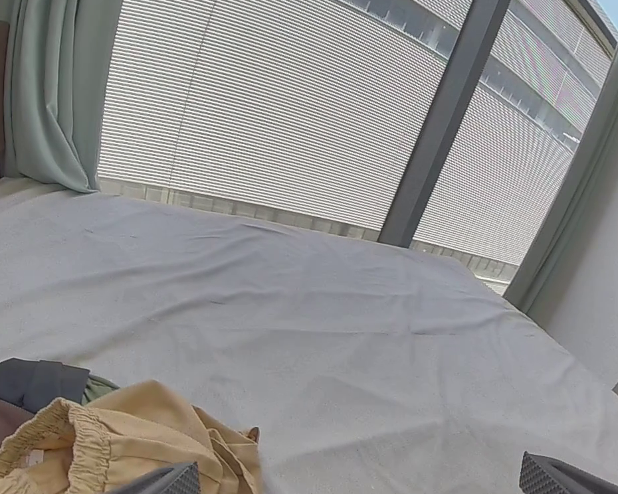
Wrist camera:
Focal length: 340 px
The distance between the lens and pixel (x=106, y=354) is 47.2 cm.
Between pixel (x=226, y=393) and pixel (x=482, y=95), the more distant from the lens is pixel (x=482, y=95).
The depth of pixel (x=270, y=457) is 39.9 cm.
From the lens, pixel (x=521, y=50) is about 138.0 cm away.
Relative to the camera, pixel (x=222, y=365) sits at a depth of 53.6 cm.
The vector from pixel (x=521, y=50) to pixel (x=484, y=92) has a length of 33.8 cm.
The distance from pixel (x=226, y=393) to pixel (x=106, y=354) is 19.3 cm.
